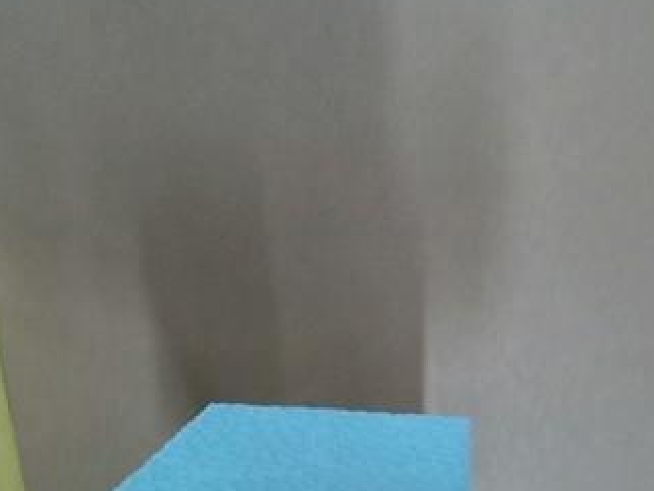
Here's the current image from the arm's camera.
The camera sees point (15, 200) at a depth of 217 millimetres.
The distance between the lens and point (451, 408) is 216 millimetres.
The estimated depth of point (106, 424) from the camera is 224 millimetres.
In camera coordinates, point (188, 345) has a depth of 219 millimetres.
